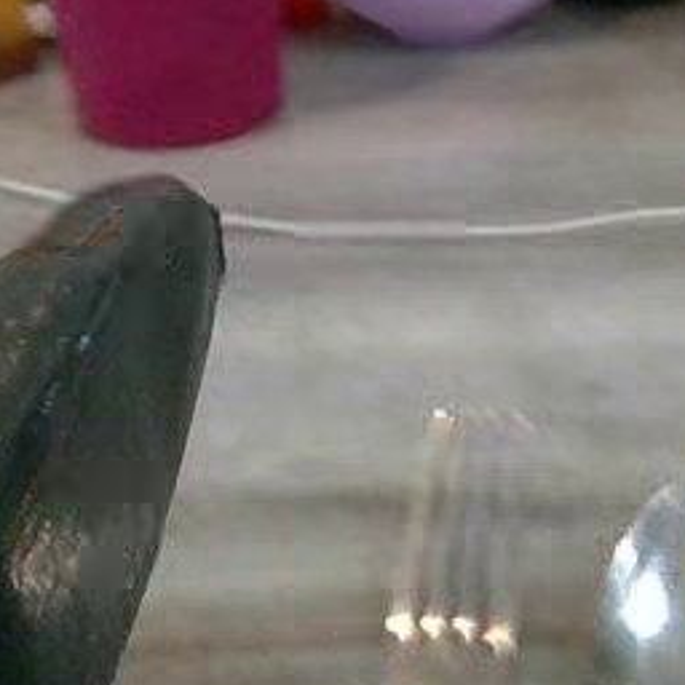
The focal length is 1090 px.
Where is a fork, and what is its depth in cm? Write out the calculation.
Position in the image: (445, 603)
Edge pixels: (383, 623), (517, 632)
Size in the image = √((517 - 383)² + (632 - 623)²) = 134 px
Actual size ≈ 2.6 cm
Distance from the camera = focal length · actual size / size in the image = 1090 · 2.6 / 134 = 21.1 cm
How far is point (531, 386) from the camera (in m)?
0.284
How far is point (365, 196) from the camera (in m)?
0.382
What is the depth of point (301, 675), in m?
0.205
